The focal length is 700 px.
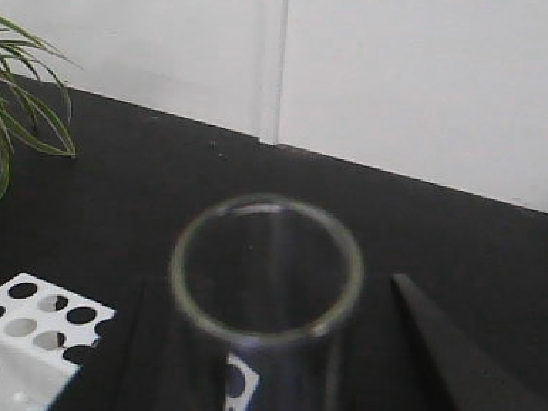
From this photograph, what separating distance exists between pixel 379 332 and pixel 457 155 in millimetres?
878

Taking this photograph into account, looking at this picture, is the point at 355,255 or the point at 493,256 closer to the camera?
the point at 355,255

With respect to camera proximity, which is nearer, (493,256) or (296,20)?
(493,256)

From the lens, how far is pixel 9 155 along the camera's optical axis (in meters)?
0.882

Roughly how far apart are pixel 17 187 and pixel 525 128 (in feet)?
2.121

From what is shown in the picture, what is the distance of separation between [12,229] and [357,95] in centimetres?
48.1

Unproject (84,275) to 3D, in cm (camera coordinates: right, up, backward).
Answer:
(-19.8, -7.3, -74.7)

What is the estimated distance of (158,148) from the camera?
1016mm

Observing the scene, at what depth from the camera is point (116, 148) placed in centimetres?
100.8

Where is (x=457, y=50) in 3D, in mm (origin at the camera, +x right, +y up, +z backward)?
(233, 197, -883)

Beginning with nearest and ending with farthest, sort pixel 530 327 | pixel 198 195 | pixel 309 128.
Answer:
1. pixel 530 327
2. pixel 198 195
3. pixel 309 128

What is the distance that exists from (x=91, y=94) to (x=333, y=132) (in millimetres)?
440

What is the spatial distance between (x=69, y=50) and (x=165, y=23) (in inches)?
8.29

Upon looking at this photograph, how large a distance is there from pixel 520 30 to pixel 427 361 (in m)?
0.829

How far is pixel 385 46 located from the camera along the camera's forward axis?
922 mm

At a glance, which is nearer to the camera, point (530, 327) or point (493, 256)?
point (530, 327)

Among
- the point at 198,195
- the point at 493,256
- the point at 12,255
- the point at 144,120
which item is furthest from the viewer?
the point at 144,120

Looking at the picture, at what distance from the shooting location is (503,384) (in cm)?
8.6

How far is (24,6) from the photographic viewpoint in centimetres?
117.1

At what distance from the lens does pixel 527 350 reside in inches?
27.17

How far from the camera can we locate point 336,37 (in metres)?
0.947

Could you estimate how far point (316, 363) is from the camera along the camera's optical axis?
87 millimetres

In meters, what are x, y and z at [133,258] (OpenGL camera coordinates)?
(-0.154, -0.057, -0.777)
